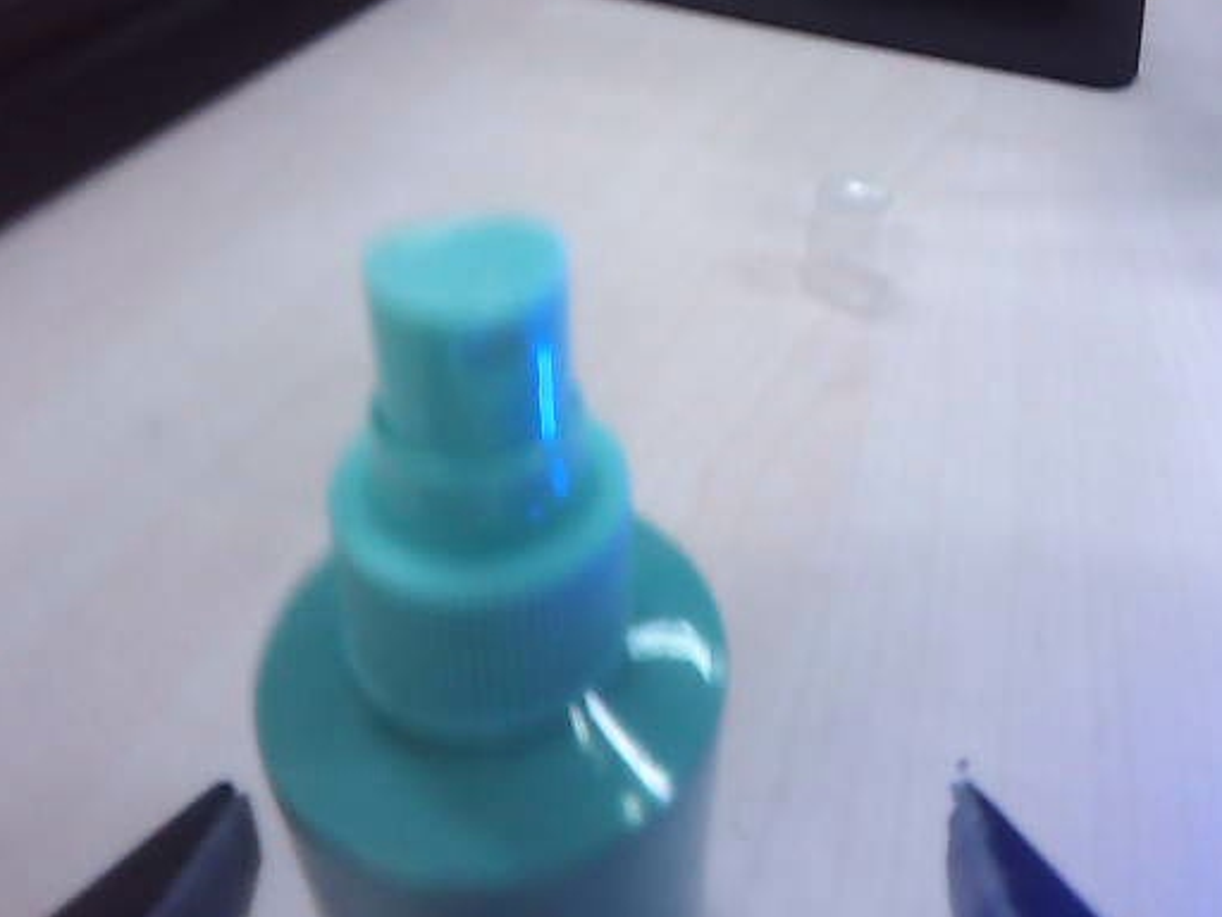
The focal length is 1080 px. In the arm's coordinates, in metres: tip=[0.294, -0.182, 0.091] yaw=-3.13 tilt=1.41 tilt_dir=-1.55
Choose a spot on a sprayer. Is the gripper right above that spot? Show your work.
Sprayer: pixel (488, 693)
Where the gripper would land: (592, 819)
Gap right in the image ≈ -0.008 m
Gap up in the image ≈ 0.003 m
Image right, in the arm's axes = (cos(yaw), sin(yaw)) = (cos(-3.13), sin(-3.13)) = (-1.000, -0.012)
Image up, in the arm's axes = (-sin(yaw), cos(yaw)) = (0.012, -1.000)
Move = gap right × image right + gap up × image up = -0.008 × (-1.000, -0.012) + 0.003 × (0.012, -1.000) = (0.008, -0.003) m
New position = tip + move = (0.294, -0.182) + (0.008, -0.003) = (0.302, -0.185) m
Length of the move = √(0.008² + (-0.003)²) = 0.009 m
Lined up (within 0.02 m)? 0.009 < 0.02, so yes
